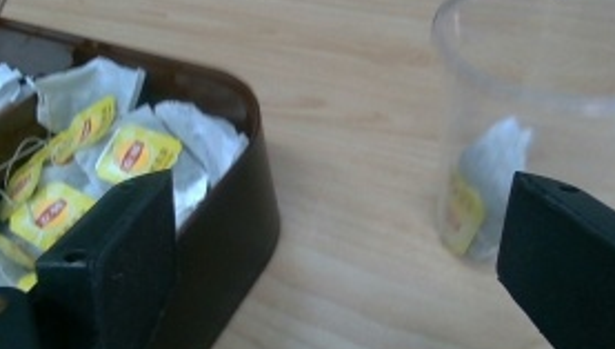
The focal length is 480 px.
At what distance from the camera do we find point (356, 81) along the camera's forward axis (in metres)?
0.291

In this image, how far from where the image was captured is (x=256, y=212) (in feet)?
0.600

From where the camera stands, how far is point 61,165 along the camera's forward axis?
0.206 m

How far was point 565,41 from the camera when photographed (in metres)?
0.167

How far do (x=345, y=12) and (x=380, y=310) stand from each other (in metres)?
0.236

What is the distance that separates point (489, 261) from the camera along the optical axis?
19.2cm

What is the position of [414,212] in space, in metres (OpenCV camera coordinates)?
(0.047, 0.017, 0.218)

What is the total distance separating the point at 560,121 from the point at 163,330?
0.424 ft

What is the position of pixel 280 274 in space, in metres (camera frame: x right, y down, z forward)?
(-0.011, 0.042, 0.202)

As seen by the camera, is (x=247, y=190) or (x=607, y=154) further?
(x=247, y=190)

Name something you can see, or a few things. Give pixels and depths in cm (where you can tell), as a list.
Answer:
- brown tea box [243,205]: 17.2 cm
- clear plastic cup [565,105]
- tea bag [487,192]: 17.1 cm

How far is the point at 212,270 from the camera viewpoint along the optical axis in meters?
0.165

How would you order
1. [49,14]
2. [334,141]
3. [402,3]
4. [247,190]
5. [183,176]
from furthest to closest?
[49,14] > [402,3] > [334,141] > [183,176] > [247,190]

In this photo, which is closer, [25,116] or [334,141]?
[25,116]

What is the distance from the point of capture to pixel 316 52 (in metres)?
0.317

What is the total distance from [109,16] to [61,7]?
57 millimetres

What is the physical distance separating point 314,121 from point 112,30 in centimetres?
20.2

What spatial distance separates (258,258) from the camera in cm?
19.6
